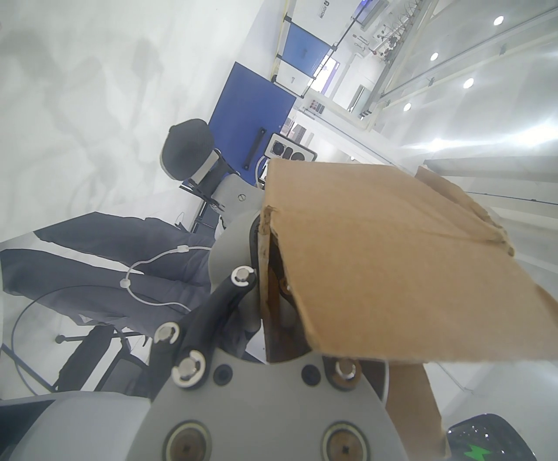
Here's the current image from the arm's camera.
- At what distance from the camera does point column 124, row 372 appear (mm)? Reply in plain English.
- The distance from the camera to point column 124, row 372 is 1470 millimetres.
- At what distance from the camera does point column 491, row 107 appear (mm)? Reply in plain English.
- The distance from the camera to point column 491, row 107 is 3400 millimetres.
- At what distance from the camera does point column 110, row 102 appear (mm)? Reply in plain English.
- The distance from the camera to point column 110, row 102 is 206 millimetres.
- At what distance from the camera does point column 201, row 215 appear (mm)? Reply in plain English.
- The distance from the camera to point column 201, row 215 is 4244 millimetres.
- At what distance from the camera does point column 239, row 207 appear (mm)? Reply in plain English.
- The distance from the camera to point column 239, row 207 is 230 millimetres.
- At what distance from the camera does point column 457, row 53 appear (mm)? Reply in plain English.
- The distance from the camera to point column 457, row 53 is 3619 millimetres.
